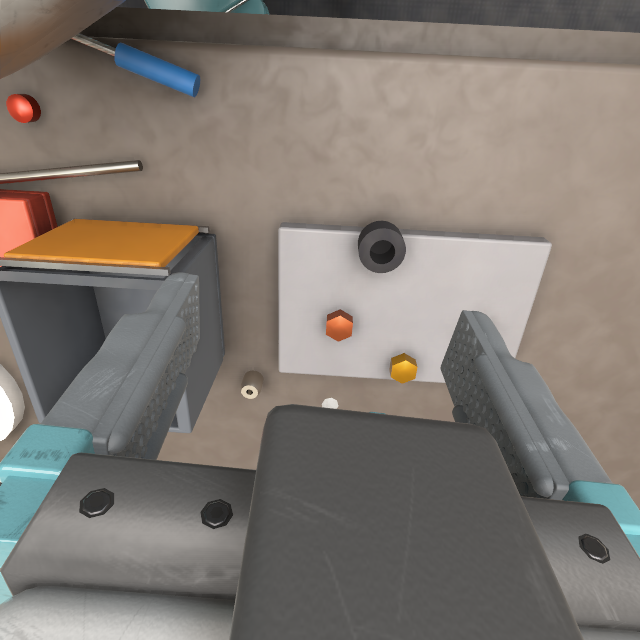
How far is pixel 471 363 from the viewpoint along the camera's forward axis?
0.14 m

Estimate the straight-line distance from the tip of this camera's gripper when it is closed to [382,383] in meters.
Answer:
0.48

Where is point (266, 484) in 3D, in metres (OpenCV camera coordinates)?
(-0.006, 0.018, 0.045)

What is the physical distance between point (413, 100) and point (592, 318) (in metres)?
0.37

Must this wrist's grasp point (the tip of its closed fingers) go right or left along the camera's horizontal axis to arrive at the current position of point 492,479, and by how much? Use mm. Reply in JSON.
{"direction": "right", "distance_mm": 18}

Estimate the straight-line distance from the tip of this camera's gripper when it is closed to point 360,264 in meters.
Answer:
0.36

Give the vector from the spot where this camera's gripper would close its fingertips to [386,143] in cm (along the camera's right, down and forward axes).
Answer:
(7.1, -19.7, 30.7)

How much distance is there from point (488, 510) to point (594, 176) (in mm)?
547

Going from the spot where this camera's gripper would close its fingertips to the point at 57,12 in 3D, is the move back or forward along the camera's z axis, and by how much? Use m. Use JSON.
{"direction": "forward", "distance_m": 0.083}

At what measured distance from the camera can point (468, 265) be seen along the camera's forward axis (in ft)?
1.65

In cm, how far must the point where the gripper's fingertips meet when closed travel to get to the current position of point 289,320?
39.4

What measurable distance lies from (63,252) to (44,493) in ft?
1.30

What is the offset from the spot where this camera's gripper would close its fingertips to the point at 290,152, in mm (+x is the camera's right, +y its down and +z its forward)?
(-36, -191, 316)

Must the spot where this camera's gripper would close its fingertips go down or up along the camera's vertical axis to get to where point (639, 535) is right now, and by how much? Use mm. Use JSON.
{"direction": "down", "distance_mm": 41}

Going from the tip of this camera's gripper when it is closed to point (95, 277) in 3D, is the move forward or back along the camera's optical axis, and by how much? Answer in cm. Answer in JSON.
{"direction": "forward", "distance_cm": 22.5}

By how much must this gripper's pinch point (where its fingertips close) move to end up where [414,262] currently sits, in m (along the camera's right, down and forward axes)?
(0.110, -0.070, 0.345)

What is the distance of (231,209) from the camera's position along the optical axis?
1.670ft

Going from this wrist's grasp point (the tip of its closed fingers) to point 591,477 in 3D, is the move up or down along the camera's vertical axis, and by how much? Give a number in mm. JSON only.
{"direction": "down", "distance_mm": 33}

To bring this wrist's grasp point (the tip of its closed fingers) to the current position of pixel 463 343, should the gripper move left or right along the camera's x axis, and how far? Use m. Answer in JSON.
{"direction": "right", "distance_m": 0.048}

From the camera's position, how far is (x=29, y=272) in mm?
384
